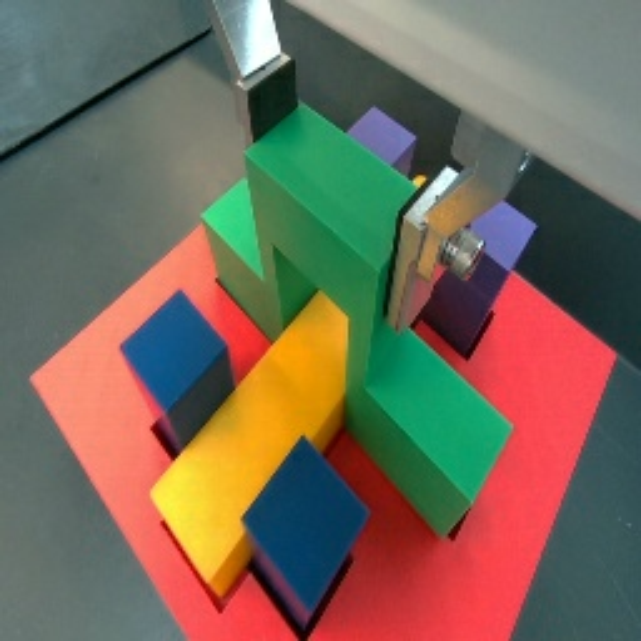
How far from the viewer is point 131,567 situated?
215 millimetres

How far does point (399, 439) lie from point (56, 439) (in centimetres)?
21.4

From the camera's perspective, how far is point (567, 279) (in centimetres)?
29.1

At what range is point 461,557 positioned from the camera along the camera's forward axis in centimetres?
17.4

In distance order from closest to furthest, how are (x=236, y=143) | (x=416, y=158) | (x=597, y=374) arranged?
1. (x=597, y=374)
2. (x=416, y=158)
3. (x=236, y=143)

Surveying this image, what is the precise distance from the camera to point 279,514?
0.407 ft

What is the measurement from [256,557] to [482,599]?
9.8cm

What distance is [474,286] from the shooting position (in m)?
0.191

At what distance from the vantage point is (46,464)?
236 mm

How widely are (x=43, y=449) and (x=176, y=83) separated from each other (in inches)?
11.56

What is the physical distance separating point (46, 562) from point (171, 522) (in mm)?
123

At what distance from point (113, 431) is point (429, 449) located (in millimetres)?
149

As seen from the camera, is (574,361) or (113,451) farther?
(574,361)

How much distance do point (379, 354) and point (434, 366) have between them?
0.028 meters

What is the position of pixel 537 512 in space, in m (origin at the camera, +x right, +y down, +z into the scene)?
(0.106, 0.068, 0.184)

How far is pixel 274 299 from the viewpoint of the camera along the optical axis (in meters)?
0.187

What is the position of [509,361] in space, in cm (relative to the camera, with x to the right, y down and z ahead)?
(11.0, 1.8, 21.8)

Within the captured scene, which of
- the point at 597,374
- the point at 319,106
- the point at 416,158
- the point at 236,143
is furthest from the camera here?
the point at 319,106

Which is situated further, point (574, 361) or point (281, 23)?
point (281, 23)

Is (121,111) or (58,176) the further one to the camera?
(121,111)

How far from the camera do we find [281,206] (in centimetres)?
14.0

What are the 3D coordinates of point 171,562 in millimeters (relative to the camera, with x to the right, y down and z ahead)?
(-61, 79, 168)

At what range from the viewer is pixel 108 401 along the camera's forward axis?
7.79 inches
